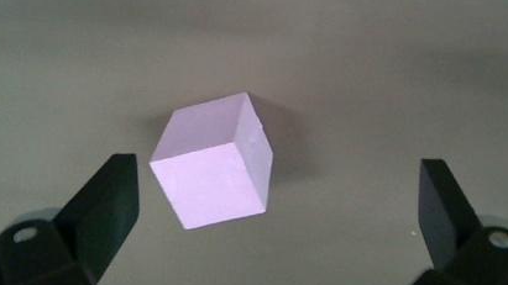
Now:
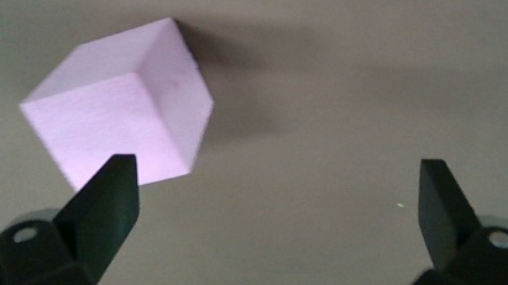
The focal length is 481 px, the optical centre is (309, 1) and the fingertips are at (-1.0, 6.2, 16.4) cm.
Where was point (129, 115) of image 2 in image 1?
[227, 173]
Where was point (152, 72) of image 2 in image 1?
[241, 139]
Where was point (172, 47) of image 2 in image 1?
[249, 117]
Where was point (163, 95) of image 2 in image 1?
[248, 155]
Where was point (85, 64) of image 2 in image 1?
[189, 131]
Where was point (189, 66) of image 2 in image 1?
[259, 128]
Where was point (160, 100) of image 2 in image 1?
[246, 160]
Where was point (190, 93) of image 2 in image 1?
[261, 149]
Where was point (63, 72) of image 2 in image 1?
[172, 136]
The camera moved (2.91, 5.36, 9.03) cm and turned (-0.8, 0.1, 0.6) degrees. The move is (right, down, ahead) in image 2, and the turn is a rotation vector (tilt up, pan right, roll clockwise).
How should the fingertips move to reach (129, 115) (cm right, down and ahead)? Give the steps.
Match in image 1: (227, 173)
Lens distortion: small
Corrected for the turn = (227, 173) rotated by (0.8, -0.1, -0.6) degrees = (228, 166)
Disparity in x = 228 − 129 = 99 px
Pixels from centre = 228 − 309 = -81 px
Depth = (focal length × move right − pixels from centre × move ahead) / disparity = (481 × 2.91 − (-81) × 9.03) / 99 = (1399.71 − (-731.43)) / 99 = 2131.14 / 99 = 21.5 cm
Right of the camera = (x − centre x) × depth / focal length = (129 − 309) × 21.5 / 481 = -8.0 cm
Down from the camera = (y − centre y) × depth / focal length = (115 − 1) × 21.5 / 481 = 5.1 cm
Offset = (right, down, depth) − fingertips = (-8.0, 5.1, 21.5) − (-1.0, 6.2, 16.4) = (-7.0, -1.1, 5.1) cm
If I closed now, would that point be between the fingertips? no
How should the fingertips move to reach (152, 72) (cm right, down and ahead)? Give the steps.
Match in image 1: (241, 139)
Lens distortion: small
Corrected for the turn = (241, 139) rotated by (0.8, -0.1, -0.6) degrees = (242, 132)
Disparity in x = 242 − 152 = 90 px
Pixels from centre = 242 − 309 = -67 px
Depth = (focal length × move right − pixels from centre × move ahead) / disparity = (481 × 2.91 − (-67) × 9.03) / 90 = (1399.71 − (-605.01)) / 90 = 2004.72 / 90 = 22.3 cm
Right of the camera = (x − centre x) × depth / focal length = (152 − 309) × 22.3 / 481 = -7.3 cm
Down from the camera = (y − centre y) × depth / focal length = (72 − 1) × 22.3 / 481 = 3.3 cm
Offset = (right, down, depth) − fingertips = (-7.3, 3.3, 22.3) − (-1.0, 6.2, 16.4) = (-6.3, -2.9, 5.9) cm
If I closed now, would that point be between the fingertips? no
